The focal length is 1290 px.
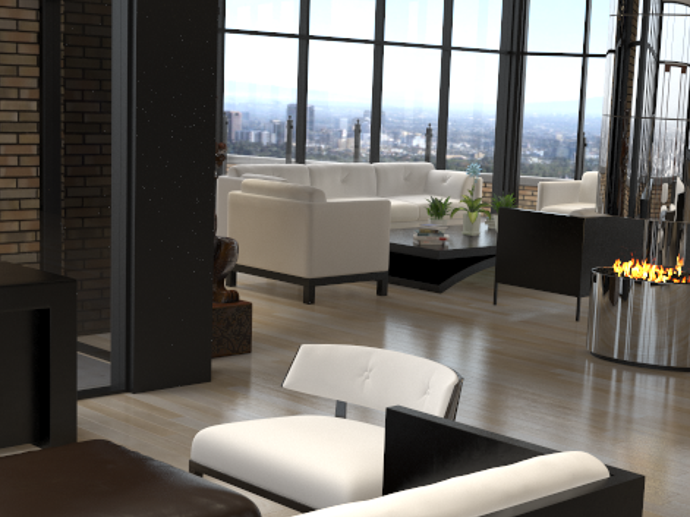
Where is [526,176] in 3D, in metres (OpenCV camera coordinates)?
(2.05, -0.92, 14.52)

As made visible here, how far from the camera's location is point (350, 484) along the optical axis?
12.7 feet

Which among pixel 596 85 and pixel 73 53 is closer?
pixel 73 53

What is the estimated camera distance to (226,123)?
39.0ft

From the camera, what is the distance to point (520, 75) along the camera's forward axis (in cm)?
1437

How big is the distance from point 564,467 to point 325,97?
1006 cm

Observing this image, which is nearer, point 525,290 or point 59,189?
point 59,189

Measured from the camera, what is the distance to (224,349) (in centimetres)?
759

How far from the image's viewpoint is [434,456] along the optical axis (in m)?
3.35

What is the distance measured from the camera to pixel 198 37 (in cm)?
664

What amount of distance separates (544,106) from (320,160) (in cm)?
304

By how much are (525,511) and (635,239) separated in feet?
23.5

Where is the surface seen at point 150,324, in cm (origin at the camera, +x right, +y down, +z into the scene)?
(-99, 34, 665)

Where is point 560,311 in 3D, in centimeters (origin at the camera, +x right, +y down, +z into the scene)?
(161, 40, 961)

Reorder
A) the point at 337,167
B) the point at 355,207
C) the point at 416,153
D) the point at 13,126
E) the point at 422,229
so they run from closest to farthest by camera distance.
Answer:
the point at 13,126, the point at 355,207, the point at 422,229, the point at 337,167, the point at 416,153

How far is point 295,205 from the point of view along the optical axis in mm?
9525

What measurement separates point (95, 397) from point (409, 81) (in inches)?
298

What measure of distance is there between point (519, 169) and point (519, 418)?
8424 mm

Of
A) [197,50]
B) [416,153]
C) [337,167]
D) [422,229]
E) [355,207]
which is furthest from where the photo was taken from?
[416,153]

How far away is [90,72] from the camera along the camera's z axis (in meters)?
6.36

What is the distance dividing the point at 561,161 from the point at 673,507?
376 inches

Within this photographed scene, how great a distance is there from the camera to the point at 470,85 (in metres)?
14.0

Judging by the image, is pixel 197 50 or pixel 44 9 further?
pixel 197 50
